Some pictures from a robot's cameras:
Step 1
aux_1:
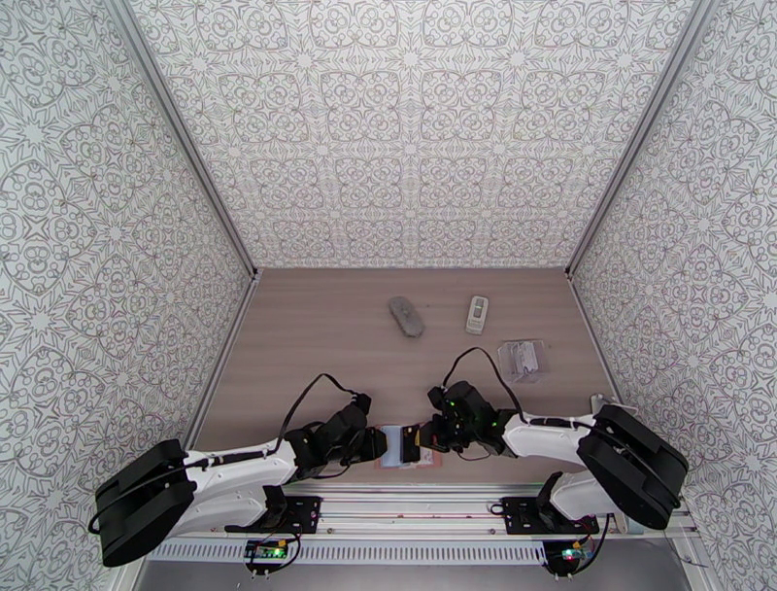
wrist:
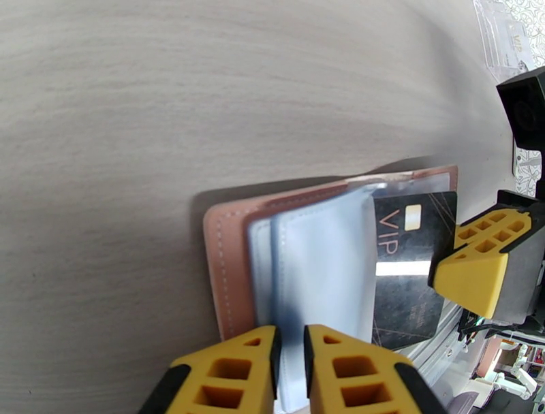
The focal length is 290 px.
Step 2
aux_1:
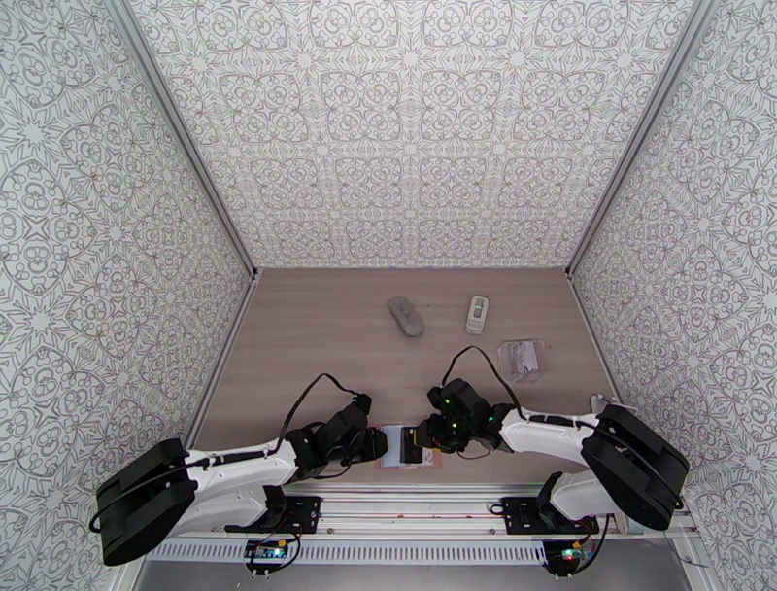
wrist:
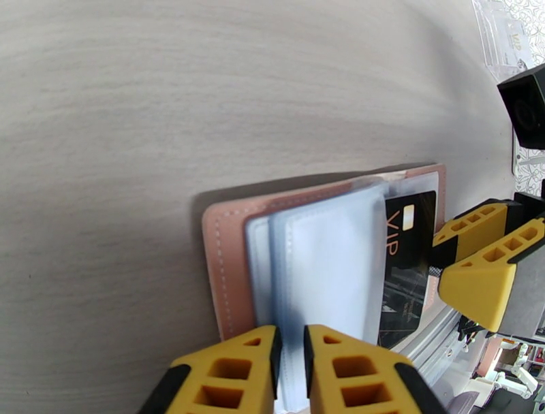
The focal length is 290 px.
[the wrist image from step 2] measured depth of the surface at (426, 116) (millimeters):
153
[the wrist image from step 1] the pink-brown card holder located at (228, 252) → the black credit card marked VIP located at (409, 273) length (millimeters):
86
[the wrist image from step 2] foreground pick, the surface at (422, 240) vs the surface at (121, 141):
surface at (121, 141)
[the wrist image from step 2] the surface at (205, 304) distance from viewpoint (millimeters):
83
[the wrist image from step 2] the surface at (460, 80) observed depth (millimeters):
193
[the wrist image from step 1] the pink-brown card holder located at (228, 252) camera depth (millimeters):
79
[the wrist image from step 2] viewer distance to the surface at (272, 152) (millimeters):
91
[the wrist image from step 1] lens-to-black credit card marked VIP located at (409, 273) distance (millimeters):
119
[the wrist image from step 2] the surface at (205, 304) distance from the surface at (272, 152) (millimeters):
53
